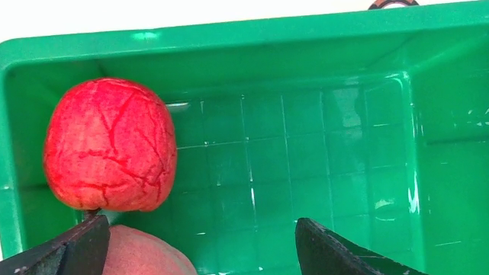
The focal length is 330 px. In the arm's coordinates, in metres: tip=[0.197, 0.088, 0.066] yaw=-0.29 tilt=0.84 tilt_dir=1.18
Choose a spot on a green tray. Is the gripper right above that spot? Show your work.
Green tray: pixel (342, 110)
Going straight down, the gripper lands at: (189, 211)
Gap right in the picture ≈ 0.096 m
Gap up in the picture ≈ 0.062 m
Picture right, in the arm's axes = (cos(yaw), sin(yaw)) = (cos(-0.29), sin(-0.29)) = (0.958, -0.286)
Picture up, in the arm's axes = (-sin(yaw), cos(yaw)) = (0.286, 0.958)
Move = gap right × picture right + gap up × picture up = 0.096 × (0.958, -0.286) + 0.062 × (0.286, 0.958) = (0.110, 0.032) m
New position = tip + move = (0.197, 0.088) + (0.110, 0.032) = (0.307, 0.120) m
Length of the move = √(0.110² + 0.032²) = 0.115 m
Lined up (within 0.02 m)? 0.115 ≥ 0.02, so no
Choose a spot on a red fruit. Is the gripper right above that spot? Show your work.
Red fruit: pixel (109, 150)
Going straight down, the gripper lands at: (189, 211)
Gap right in the picture ≈ -0.039 m
Gap up in the picture ≈ 0.032 m
Picture right, in the arm's axes = (cos(yaw), sin(yaw)) = (cos(-0.29), sin(-0.29)) = (0.958, -0.286)
Picture up, in the arm's axes = (-sin(yaw), cos(yaw)) = (0.286, 0.958)
Move = gap right × picture right + gap up × picture up = -0.039 × (0.958, -0.286) + 0.032 × (0.286, 0.958) = (-0.028, 0.042) m
New position = tip + move = (0.197, 0.088) + (-0.028, 0.042) = (0.169, 0.130) m
Length of the move = √((-0.028)² + 0.042²) = 0.050 m
Lined up (within 0.02 m)? 0.050 ≥ 0.02, so no
